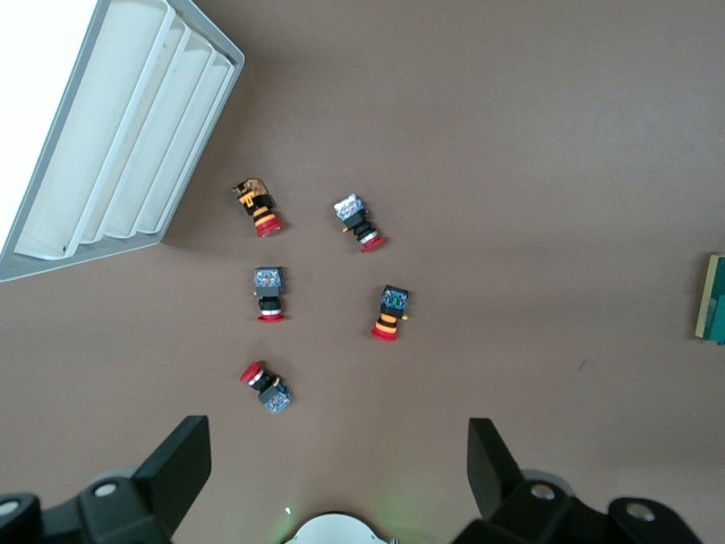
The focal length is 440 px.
- depth of the surface at x=688, y=346: 64.9 cm
- the surface at x=684, y=388 z distance from camera: 66.2 cm
- depth of the surface at x=240, y=320: 65.4 cm
